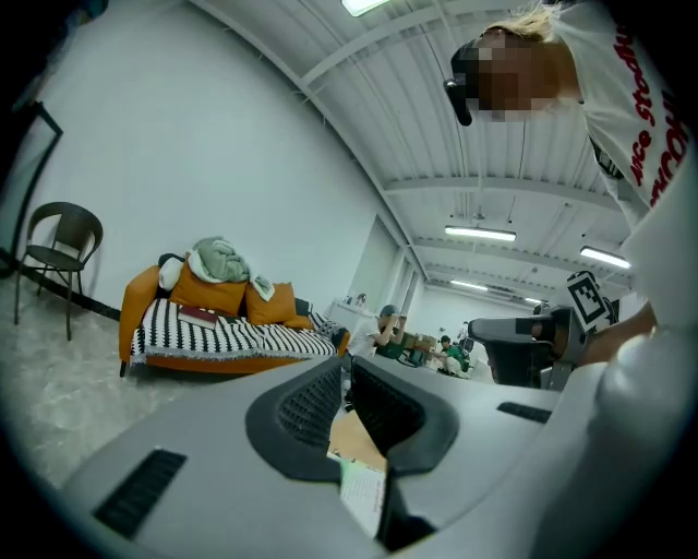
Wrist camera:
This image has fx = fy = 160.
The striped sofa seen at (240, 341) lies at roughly 87.6 centimeters from the camera.
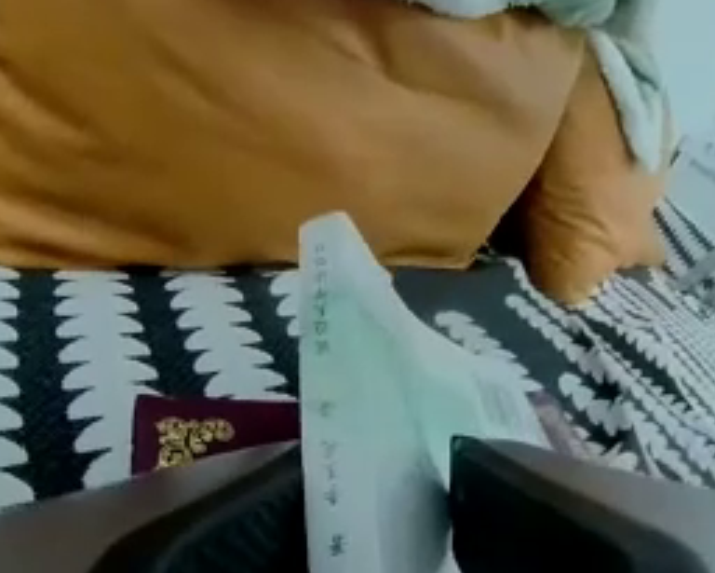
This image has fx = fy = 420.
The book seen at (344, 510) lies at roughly 8.1 centimeters from the camera.
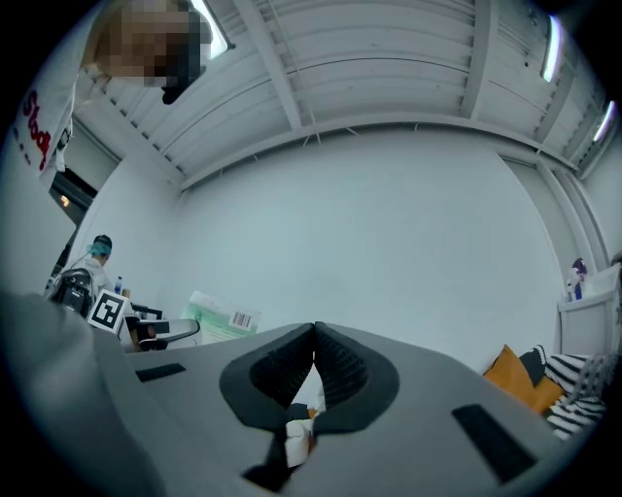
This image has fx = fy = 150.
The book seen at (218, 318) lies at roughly 23.1 centimeters from the camera.
